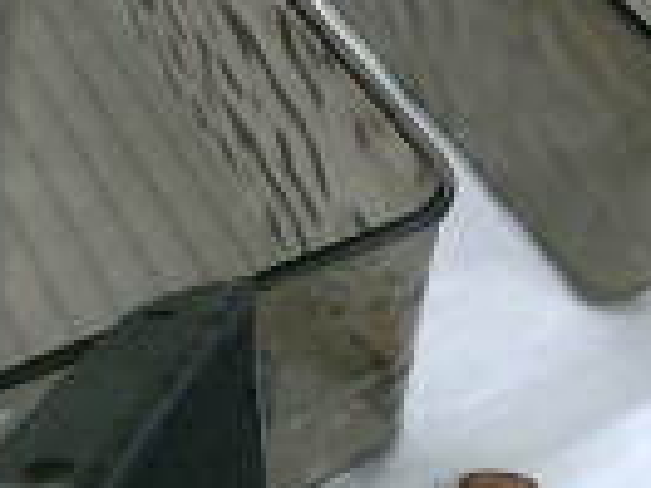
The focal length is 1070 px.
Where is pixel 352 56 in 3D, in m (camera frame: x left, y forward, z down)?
(-0.005, 0.188, -0.032)

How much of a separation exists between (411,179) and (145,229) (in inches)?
3.81

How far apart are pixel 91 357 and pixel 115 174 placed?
18.4 centimetres

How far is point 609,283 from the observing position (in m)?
0.241

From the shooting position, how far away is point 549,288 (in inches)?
9.89

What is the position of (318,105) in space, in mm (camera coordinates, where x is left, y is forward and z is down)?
(0, 203, -25)

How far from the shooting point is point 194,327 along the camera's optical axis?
3.56 inches

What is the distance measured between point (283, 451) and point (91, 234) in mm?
84

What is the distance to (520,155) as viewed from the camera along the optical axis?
250 mm

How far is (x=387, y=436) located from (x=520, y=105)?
82 mm

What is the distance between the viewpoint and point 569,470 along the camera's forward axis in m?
0.219

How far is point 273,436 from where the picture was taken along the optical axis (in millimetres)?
189

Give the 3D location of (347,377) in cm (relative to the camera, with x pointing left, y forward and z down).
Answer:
(-0.5, 18.8, 2.3)

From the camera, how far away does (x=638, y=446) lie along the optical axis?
8.78 inches

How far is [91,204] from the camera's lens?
0.261 metres

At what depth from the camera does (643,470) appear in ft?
0.718
